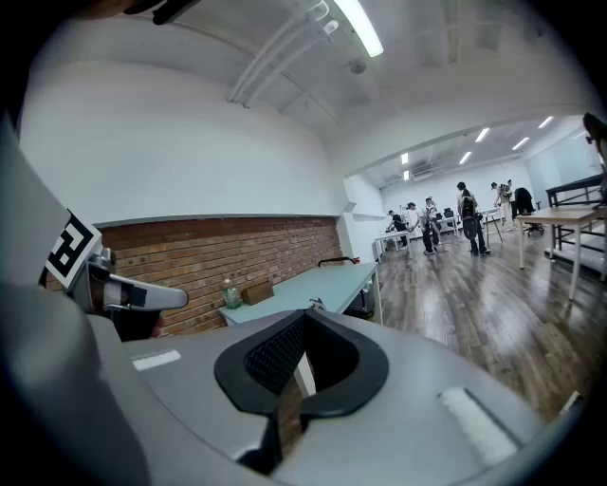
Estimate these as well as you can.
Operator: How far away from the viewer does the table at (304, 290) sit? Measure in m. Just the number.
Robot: 0.96
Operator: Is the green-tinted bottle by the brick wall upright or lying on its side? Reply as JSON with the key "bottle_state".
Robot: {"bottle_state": "upright"}
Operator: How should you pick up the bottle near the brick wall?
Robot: Grip it gently around its body and keep it upright as you lift.
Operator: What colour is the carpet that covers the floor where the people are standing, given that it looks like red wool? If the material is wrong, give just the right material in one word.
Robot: Wood
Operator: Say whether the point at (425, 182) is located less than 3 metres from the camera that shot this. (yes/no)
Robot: No.
